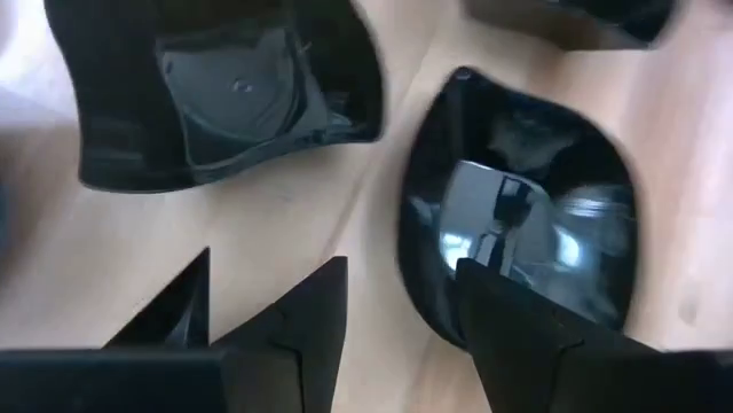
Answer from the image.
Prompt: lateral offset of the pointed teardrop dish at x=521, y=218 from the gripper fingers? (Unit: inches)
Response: right: 1.7in

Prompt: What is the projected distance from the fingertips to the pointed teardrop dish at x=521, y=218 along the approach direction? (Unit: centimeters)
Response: about 2.8cm

